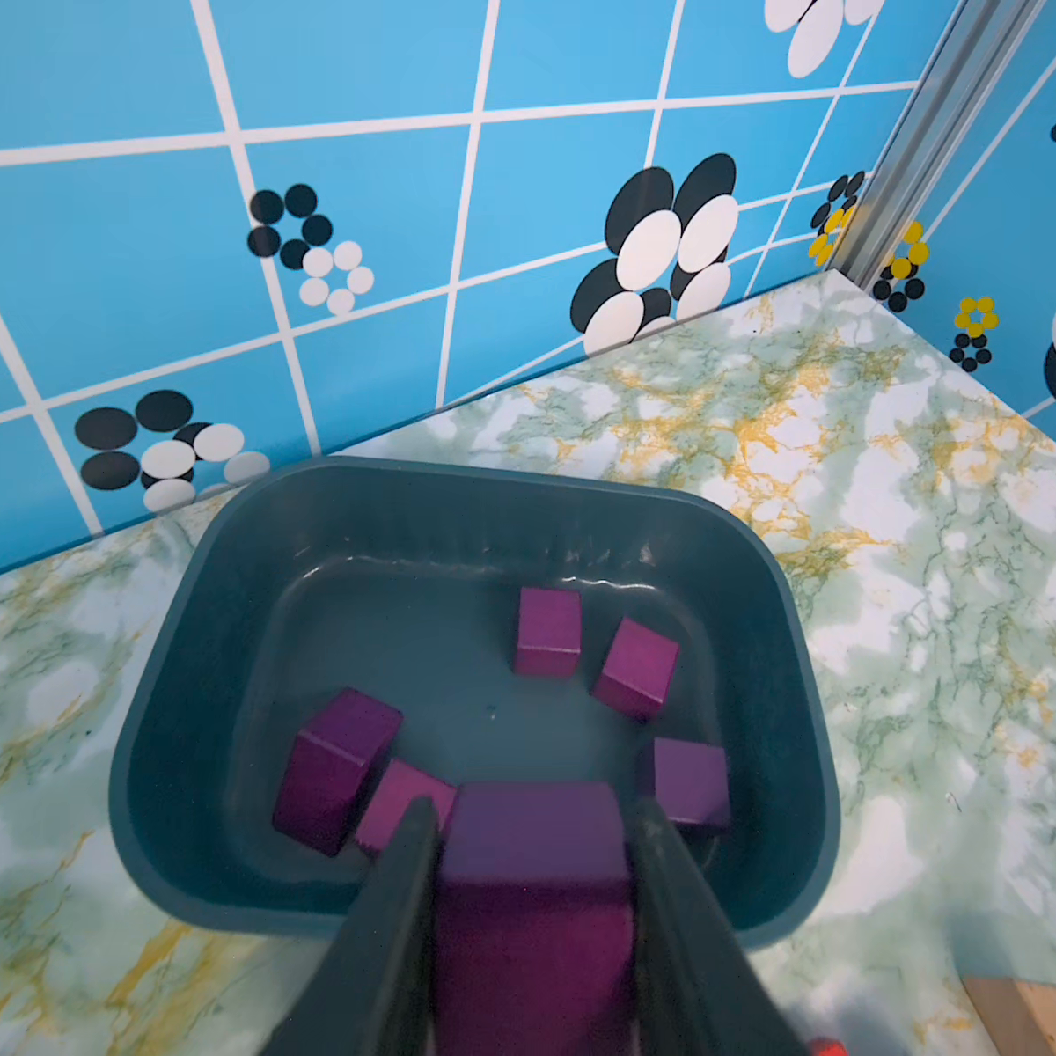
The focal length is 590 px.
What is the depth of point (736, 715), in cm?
27.2
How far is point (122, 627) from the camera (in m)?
0.275
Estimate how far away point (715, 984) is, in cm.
6.1
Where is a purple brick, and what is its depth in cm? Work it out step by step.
Position in the image: (346, 738)
Opposite edges: (292, 749), (365, 784)
Apparent size = √((365 − 292)² + (784 − 749)²) = 81 px
Physical size ≈ 3.1 cm
Distance from the camera = focal length × physical size / apparent size = 590 × 3.1 / 81 = 22.6 cm
